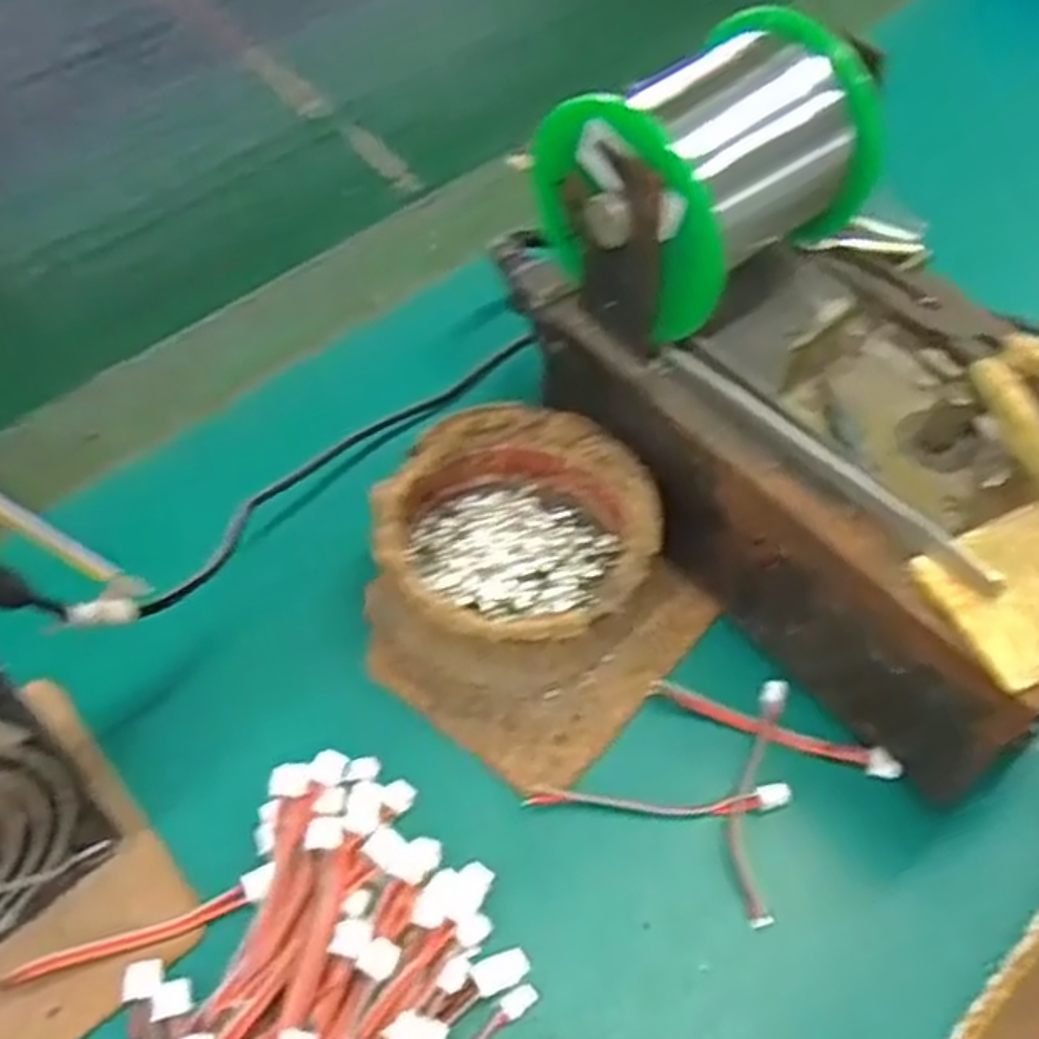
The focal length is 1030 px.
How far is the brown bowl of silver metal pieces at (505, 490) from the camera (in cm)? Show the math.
Edge pixels: (372, 522), (663, 522)
Actual span ~ 9.2 cm
Apparent span = 663 - 372 = 291 px
Depth = focal length * actual span / apparent span = 1030 * 9.2 / 291 = 32.6 cm
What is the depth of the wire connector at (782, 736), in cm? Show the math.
Edge pixels: (652, 688), (903, 771)
Actual span ~ 8.0 cm
Apparent span = sqrt((903 - 652)**2 + (771 - 688)**2) = 264 px
Depth = focal length * actual span / apparent span = 1030 * 8.0 / 264 = 31.2 cm
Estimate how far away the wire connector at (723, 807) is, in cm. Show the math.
Edge pixels: (524, 805), (791, 795)
Actual span ~ 7.7 cm
Apparent span = sqrt((791 - 524)**2 + (805 - 795)**2) = 267 px
Depth = focal length * actual span / apparent span = 1030 * 7.7 / 267 = 29.7 cm
